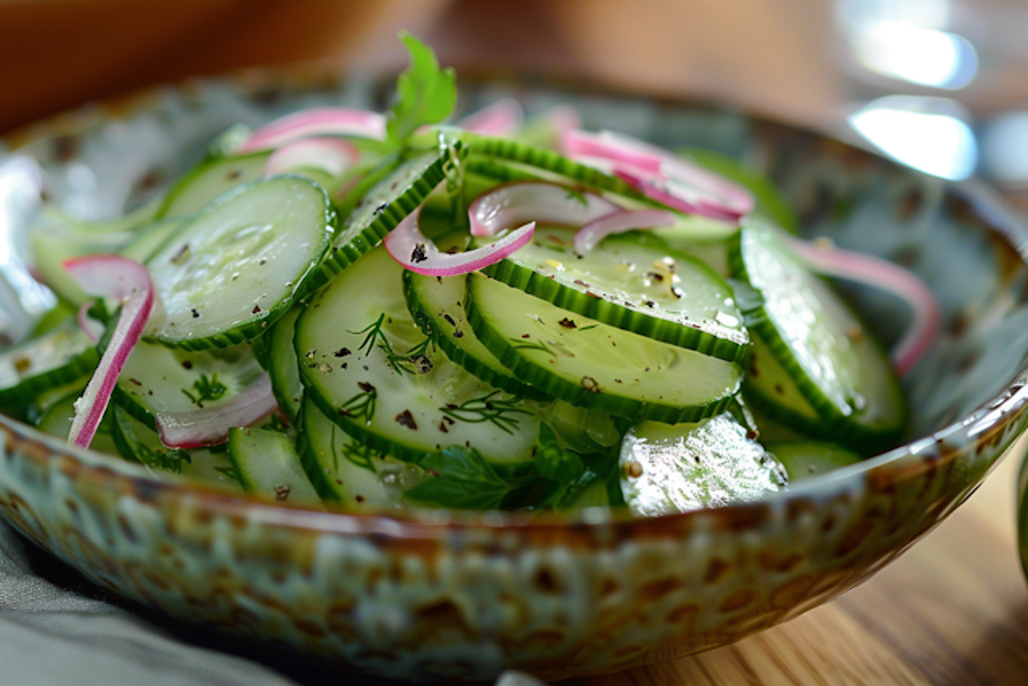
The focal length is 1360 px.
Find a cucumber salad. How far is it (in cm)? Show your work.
Pixel: (463, 318)
Edge pixels: (7, 351), (932, 331)
Apparent size = √((932 - 7)² + (351 - 331)²) = 925 px
Physical size ≈ 15.8 cm
Depth = focal length · physical size / apparent size = 1360 · 15.8 / 925 = 23.2 cm
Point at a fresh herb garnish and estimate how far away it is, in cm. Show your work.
Pixel: (463, 481)
Edge pixels: (408, 490), (535, 479)
Apparent size = √((535 - 408)² + (490 - 479)²) = 127 px
Physical size ≈ 2.0 cm
Depth = focal length · physical size / apparent size = 1360 · 2.0 / 127 = 21.4 cm
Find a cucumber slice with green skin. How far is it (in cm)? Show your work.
Pixel: (596, 357)
Edge pixels: (468, 312), (728, 402)
Apparent size = √((728 - 468)² + (402 - 312)²) = 275 px
Physical size ≈ 4.5 cm
Depth = focal length · physical size / apparent size = 1360 · 4.5 / 275 = 22.3 cm
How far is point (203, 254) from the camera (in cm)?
24.3
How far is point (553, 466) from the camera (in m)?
0.22
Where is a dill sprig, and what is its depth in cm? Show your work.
Pixel: (487, 412)
Edge pixels: (439, 408), (530, 413)
Apparent size = √((530 - 439)² + (413 - 408)²) = 91 px
Physical size ≈ 1.5 cm
Depth = focal length · physical size / apparent size = 1360 · 1.5 / 91 = 22.4 cm
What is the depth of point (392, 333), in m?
0.23
